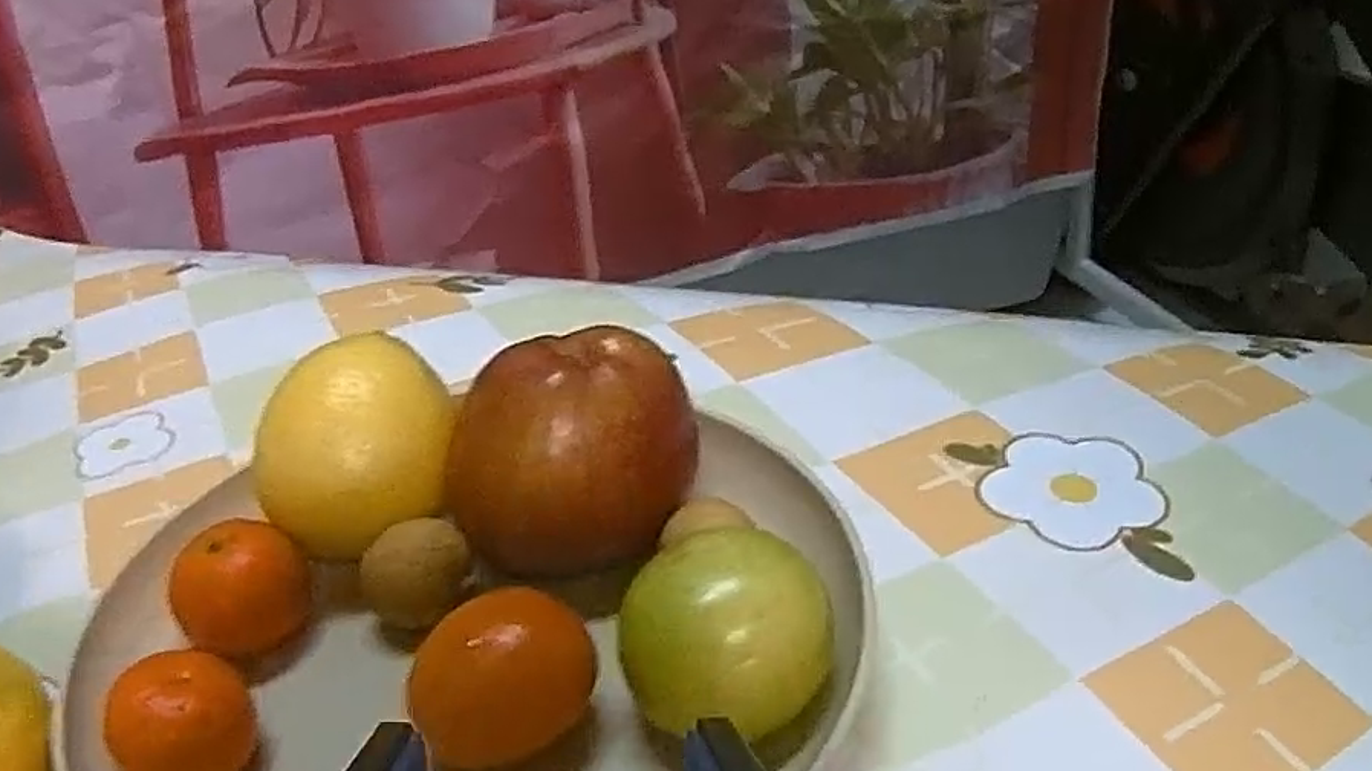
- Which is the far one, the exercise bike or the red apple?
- The farther one is the exercise bike.
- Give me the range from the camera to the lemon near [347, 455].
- I'd estimate 11.5 inches.
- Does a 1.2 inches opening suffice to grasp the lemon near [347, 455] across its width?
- no
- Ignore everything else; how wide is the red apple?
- About 2.5 inches across.
